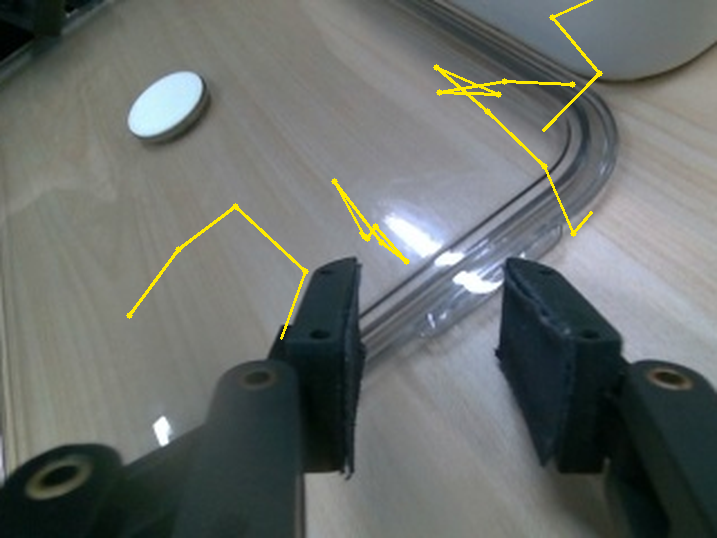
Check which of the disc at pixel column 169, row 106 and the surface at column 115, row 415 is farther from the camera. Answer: The disc at pixel column 169, row 106
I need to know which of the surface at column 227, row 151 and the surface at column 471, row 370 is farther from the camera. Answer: The surface at column 227, row 151
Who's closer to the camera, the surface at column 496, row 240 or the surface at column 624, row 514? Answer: The surface at column 624, row 514
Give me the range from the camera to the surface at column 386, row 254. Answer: Approx. 0.13 metres
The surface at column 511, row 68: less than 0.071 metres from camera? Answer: No
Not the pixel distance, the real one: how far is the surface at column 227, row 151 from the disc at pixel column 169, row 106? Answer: Approx. 0.04 metres
